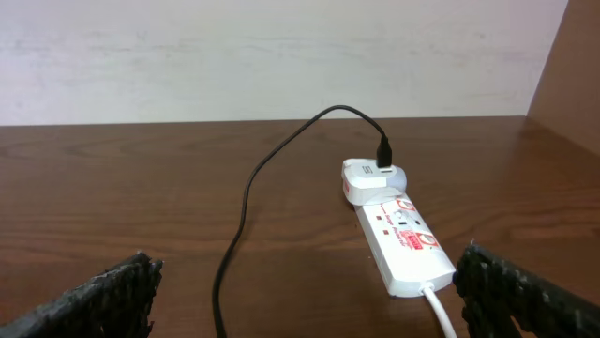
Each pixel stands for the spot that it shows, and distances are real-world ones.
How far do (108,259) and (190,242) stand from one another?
0.081 metres

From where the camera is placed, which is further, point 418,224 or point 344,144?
point 344,144

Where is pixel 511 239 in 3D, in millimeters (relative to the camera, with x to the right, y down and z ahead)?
(240, 81, 338)

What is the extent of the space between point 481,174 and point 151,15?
1.926 ft

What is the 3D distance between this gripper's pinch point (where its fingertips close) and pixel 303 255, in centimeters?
22.7

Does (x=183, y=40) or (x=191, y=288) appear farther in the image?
(x=183, y=40)

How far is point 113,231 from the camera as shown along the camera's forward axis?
0.342 metres

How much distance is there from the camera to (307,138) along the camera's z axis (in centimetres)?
54.8

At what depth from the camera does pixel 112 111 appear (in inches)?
22.75

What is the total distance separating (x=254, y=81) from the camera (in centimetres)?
57.7

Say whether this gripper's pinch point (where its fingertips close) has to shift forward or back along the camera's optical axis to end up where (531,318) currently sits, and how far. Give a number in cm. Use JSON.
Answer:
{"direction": "back", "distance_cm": 3.1}

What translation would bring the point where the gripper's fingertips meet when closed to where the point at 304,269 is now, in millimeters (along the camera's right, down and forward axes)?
(7, 66, 204)

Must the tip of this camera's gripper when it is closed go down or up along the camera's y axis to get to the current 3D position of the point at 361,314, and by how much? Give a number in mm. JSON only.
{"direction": "down", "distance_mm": 90}

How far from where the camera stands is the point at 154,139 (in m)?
0.539

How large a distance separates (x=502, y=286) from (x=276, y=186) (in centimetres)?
35.7

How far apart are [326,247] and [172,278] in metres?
0.155

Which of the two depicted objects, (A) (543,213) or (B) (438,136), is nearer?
(A) (543,213)

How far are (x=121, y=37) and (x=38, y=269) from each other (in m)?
0.394

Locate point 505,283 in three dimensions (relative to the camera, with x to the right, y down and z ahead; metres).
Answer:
(0.049, 0.027, 0.071)

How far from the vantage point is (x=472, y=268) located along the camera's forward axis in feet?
0.276

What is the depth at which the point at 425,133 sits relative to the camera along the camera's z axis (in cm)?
57.5

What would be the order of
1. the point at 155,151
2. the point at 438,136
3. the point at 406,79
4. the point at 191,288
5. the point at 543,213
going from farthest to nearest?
the point at 406,79 → the point at 438,136 → the point at 155,151 → the point at 543,213 → the point at 191,288

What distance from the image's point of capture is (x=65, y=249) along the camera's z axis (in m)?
0.318

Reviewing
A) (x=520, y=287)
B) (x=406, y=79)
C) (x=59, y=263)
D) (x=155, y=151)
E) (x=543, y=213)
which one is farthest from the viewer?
(x=406, y=79)

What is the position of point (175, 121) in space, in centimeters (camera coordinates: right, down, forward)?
(-24.1, -9.1, 60.2)

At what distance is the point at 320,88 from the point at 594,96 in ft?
1.581

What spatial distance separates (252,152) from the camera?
50.1 cm
